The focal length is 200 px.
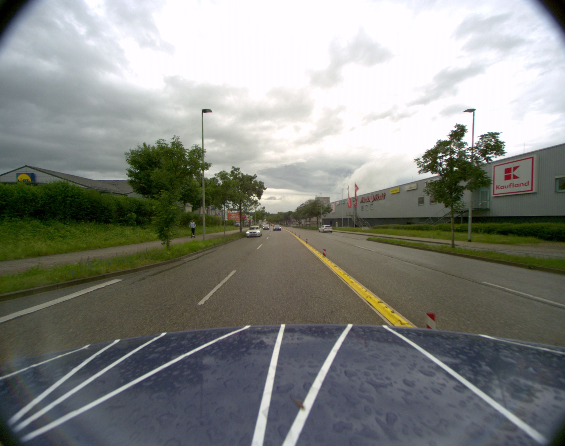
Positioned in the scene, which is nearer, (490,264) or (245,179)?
(490,264)

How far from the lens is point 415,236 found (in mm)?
22318

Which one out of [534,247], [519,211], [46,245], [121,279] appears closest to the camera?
[121,279]

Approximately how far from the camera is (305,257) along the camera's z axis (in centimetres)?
952

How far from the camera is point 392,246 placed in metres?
14.1

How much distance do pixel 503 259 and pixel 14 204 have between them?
24697 mm

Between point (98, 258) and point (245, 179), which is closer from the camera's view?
point (98, 258)

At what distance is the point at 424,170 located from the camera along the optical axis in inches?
414

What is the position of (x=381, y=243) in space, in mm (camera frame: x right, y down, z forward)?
(8271, 1549, 16833)

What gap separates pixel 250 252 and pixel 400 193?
137 ft

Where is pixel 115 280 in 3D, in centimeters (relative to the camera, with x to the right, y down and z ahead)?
(-541, 178, 637)

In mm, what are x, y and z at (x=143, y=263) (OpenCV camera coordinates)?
(-5655, 1548, 7993)

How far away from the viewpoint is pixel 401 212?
4253cm

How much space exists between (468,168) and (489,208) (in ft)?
84.0

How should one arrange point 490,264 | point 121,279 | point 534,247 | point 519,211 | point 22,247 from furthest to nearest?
point 519,211 → point 534,247 → point 22,247 → point 490,264 → point 121,279

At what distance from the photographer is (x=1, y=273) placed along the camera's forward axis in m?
6.70

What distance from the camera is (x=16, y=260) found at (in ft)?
28.2

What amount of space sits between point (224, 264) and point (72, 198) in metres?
14.3

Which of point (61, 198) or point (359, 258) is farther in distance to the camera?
point (61, 198)

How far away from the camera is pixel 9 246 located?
979cm

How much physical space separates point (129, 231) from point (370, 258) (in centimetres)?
2009

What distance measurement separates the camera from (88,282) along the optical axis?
5.78 metres

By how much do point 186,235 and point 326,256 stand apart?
21.4 metres
